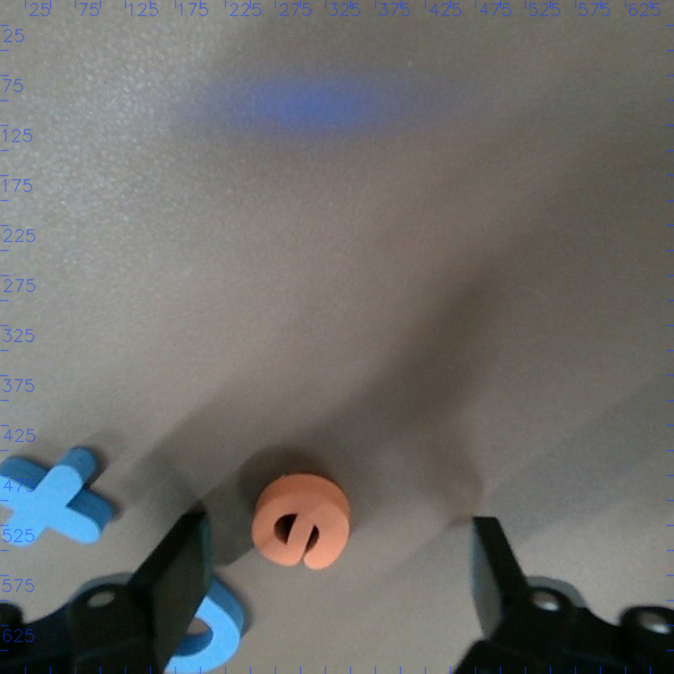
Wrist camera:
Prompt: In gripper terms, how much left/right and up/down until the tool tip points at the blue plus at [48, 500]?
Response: 73mm left, 23mm up

